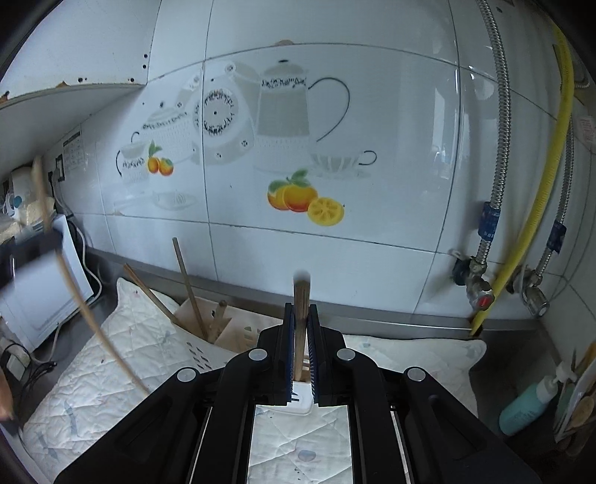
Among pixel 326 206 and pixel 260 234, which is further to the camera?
pixel 260 234

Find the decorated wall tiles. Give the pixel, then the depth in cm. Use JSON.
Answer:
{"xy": [260, 123], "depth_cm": 24.6}

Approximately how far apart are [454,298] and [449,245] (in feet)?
0.309

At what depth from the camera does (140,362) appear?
0.316 meters

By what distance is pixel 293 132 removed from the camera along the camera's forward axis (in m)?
0.244

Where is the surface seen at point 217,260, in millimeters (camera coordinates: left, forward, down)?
(131, 360, 12)

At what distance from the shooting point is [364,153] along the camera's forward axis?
23.6 cm

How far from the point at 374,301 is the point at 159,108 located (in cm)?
45.0

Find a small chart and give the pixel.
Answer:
[75, 150]

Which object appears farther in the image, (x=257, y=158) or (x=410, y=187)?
(x=257, y=158)

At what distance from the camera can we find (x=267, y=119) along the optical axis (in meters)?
0.242

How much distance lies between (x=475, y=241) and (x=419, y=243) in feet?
0.284

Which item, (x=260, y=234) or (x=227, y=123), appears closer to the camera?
(x=227, y=123)

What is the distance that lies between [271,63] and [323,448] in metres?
0.499

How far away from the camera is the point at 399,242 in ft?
0.898

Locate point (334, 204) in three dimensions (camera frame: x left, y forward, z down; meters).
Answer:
(-0.045, 0.274, -0.059)

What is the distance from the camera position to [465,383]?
11.19 inches

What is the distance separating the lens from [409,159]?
0.225 metres

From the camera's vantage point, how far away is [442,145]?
8.04 inches
